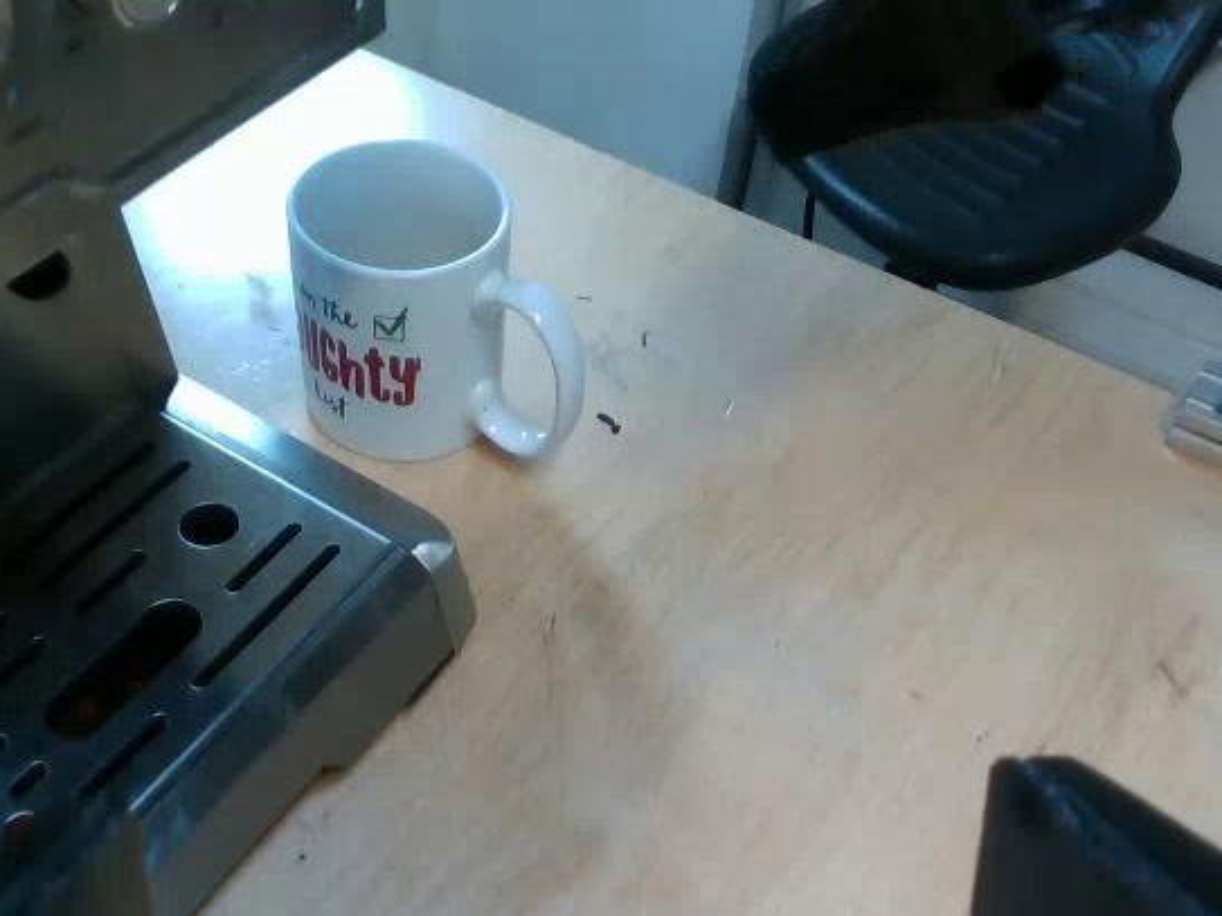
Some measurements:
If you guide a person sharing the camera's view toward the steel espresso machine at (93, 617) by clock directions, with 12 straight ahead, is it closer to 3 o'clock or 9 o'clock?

9 o'clock

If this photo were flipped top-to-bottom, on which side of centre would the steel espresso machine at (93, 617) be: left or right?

left

